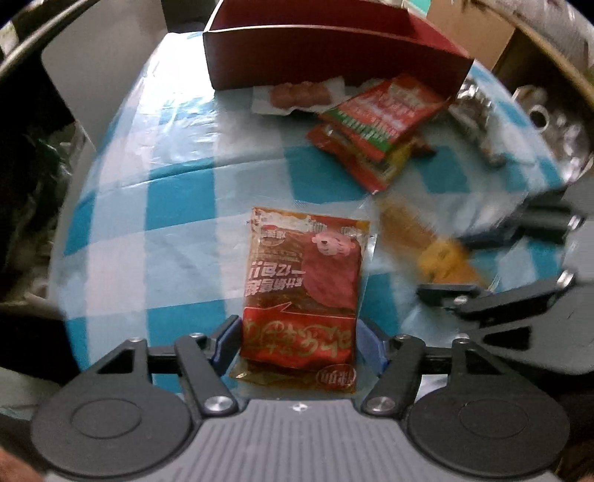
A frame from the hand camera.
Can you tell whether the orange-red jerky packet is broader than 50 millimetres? Yes
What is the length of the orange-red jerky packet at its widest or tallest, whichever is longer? 91 millimetres
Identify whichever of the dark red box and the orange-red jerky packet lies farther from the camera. The dark red box
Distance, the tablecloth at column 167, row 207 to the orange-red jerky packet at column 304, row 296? 121 millimetres
